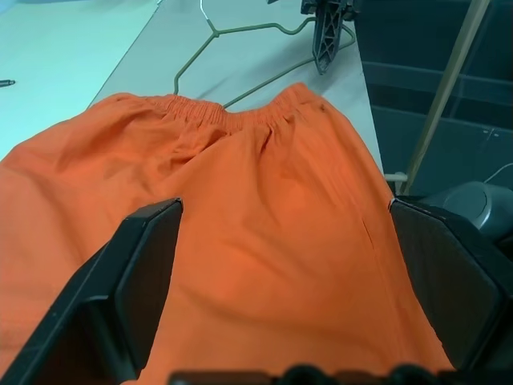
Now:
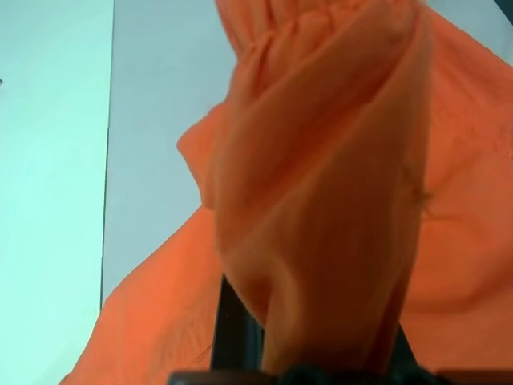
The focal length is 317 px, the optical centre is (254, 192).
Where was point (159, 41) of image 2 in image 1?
[141, 89]
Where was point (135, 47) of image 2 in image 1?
[121, 88]
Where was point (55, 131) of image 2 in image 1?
[28, 128]
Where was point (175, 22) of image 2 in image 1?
[160, 80]
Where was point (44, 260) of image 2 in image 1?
out of view
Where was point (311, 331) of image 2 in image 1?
out of view
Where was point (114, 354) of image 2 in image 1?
out of view
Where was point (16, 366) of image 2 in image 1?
out of view
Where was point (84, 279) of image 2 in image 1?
out of view
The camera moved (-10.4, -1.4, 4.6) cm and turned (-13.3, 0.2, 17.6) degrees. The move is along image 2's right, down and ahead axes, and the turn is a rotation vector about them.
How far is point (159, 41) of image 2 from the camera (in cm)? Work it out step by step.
Match in image 1: (141, 89)
Lens distortion: small
Without the rotation = (141, 89) rotated by (13.3, -0.2, -17.6) degrees = (88, 46)
Shift in x = 88 − 159 = -71 px
Pixels from centre = 88 − 254 = -166 px
Depth = (focal length × move right − pixels from centre × move ahead) ÷ shift = (317 × (-10.4) − (-166) × 4.6) ÷ (-71) = (-3296.8 − (-763.6)) ÷ (-71) = -2533.2 ÷ (-71) = 35.7 cm
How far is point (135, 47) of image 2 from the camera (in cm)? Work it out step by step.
Match in image 1: (121, 88)
Lens distortion: small
Without the rotation = (121, 88) rotated by (13.3, -0.2, -17.6) degrees = (67, 52)
Shift in x = 67 − 135 = -68 px
Pixels from centre = 67 − 254 = -187 px
Depth = (focal length × move right − pixels from centre × move ahead) ÷ shift = (317 × (-10.4) − (-187) × 4.6) ÷ (-68) = (-3296.8 − (-860.2)) ÷ (-68) = -2436.6 ÷ (-68) = 35.8 cm
